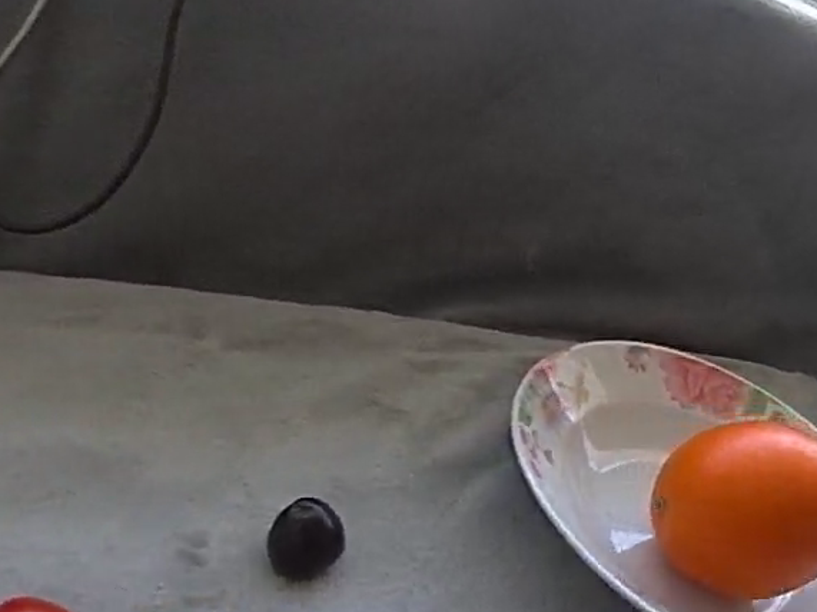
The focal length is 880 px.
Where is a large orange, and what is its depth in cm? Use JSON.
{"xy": [753, 508], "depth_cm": 26.4}
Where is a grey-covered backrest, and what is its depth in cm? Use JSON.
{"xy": [371, 69], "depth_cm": 34.9}
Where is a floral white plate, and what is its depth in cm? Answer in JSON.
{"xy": [571, 455], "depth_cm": 33.2}
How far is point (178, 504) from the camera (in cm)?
28.2
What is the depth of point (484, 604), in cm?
27.9
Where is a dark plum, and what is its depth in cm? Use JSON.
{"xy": [306, 536], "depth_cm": 26.6}
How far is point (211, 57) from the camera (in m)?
0.335
